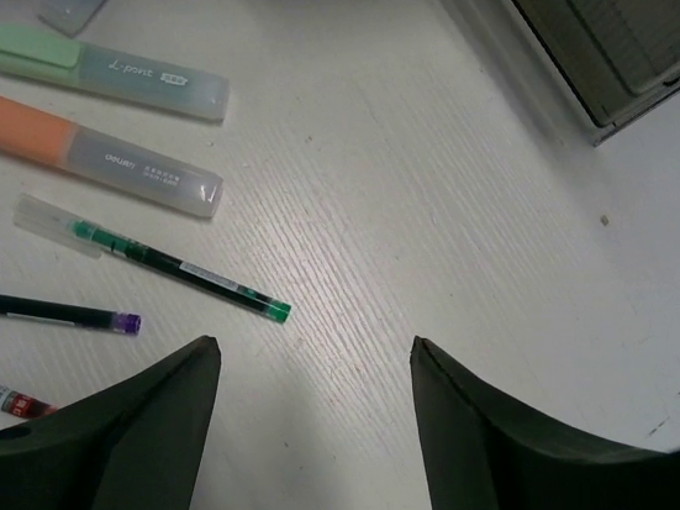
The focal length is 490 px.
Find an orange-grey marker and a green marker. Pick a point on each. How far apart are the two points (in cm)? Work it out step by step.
Orange-grey marker: pixel (31, 133), depth ≈ 22.7 cm
Green marker: pixel (36, 215), depth ≈ 23.3 cm
Gap across the image ≈ 3.8 cm
Depth gap = 23.3 − 22.7 = 0.6 cm
Distance = √(gap across the image² + depth gap²) = √(3.8² + 0.6²) = 3.8 cm
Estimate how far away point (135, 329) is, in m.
0.232
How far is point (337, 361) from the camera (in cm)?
25.3
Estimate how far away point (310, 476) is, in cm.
24.2
